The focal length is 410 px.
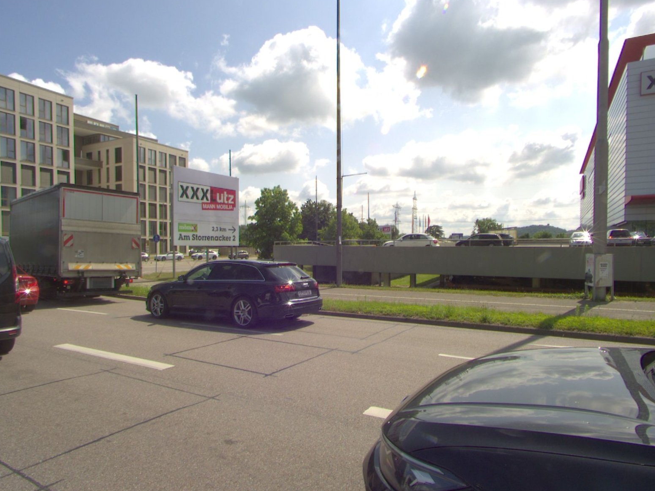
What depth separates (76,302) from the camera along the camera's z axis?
13.8 metres

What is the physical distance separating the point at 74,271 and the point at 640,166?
69.8m

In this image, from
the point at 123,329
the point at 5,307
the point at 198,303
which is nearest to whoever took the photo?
the point at 5,307

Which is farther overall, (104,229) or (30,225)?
(30,225)

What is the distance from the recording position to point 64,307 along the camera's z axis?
40.9ft

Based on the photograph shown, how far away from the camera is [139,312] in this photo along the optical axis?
11.4m

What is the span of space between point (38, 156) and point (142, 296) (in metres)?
64.9

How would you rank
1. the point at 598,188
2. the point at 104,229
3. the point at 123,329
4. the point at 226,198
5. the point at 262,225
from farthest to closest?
the point at 262,225, the point at 226,198, the point at 104,229, the point at 598,188, the point at 123,329

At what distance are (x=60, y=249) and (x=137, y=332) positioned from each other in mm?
6508

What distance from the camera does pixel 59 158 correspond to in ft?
222

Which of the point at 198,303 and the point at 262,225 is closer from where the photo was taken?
the point at 198,303

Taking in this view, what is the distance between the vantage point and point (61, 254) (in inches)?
502

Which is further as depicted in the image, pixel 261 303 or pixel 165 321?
pixel 165 321

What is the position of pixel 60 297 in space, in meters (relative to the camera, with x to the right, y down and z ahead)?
(-10.19, 1.89, 15.46)

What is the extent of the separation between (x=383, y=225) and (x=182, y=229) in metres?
50.4

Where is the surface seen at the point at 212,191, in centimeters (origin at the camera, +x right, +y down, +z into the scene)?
(-690, -312, 2473)

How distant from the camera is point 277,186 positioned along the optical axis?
40.5m

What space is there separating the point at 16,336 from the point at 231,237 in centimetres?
2029

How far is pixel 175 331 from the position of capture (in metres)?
8.43

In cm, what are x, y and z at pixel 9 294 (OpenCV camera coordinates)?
(-469, 70, 596)

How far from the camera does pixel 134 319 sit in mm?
10006

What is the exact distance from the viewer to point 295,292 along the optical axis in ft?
28.6

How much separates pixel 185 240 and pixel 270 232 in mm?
15083
